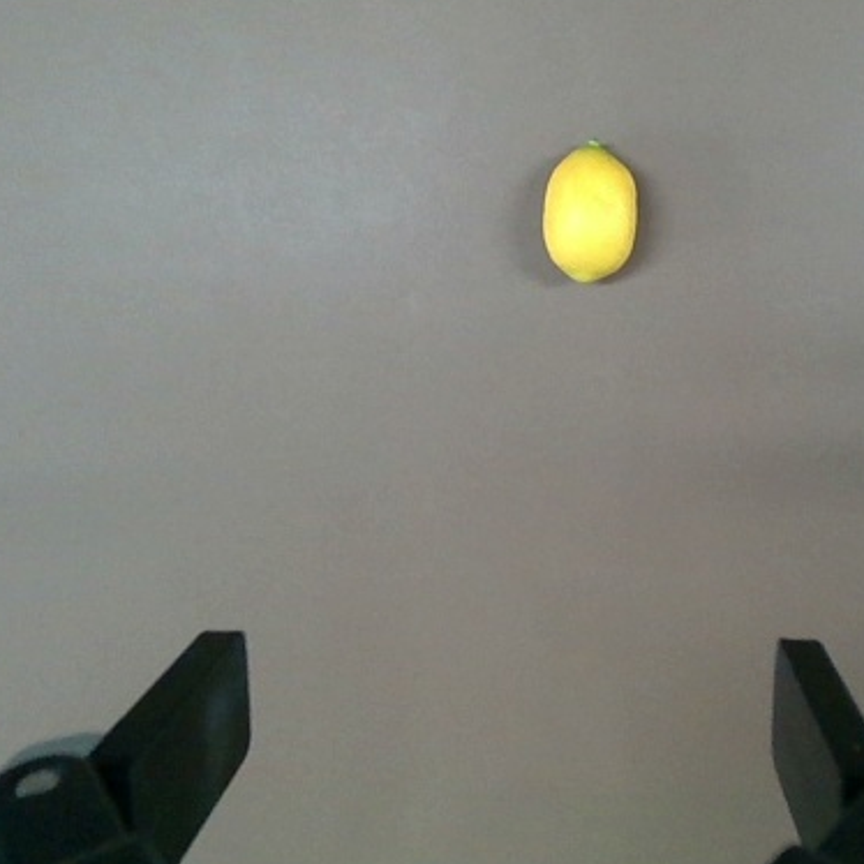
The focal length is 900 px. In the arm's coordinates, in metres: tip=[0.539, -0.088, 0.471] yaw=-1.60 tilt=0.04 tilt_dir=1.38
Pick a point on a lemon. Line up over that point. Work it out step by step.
Lemon: pixel (590, 225)
Spot straight below the gripper: (578, 377)
Gap right in the image ≈ 0.010 m
Gap up in the image ≈ 0.103 m
Image right, in the arm's axes = (cos(yaw), sin(yaw)) = (cos(-1.60), sin(-1.60)) = (-0.029, -1.000)
Image up, in the arm's axes = (-sin(yaw), cos(yaw)) = (1.000, -0.029)
Move = gap right × image right + gap up × image up = 0.010 × (-0.029, -1.000) + 0.103 × (1.000, -0.029) = (0.103, -0.013) m
New position = tip + move = (0.539, -0.088) + (0.103, -0.013) = (0.642, -0.101) m
Length of the move = √(0.103² + (-0.013)²) = 0.104 m
Lined up before the move (within 0.02 m)? 0.104 ≥ 0.02, so no
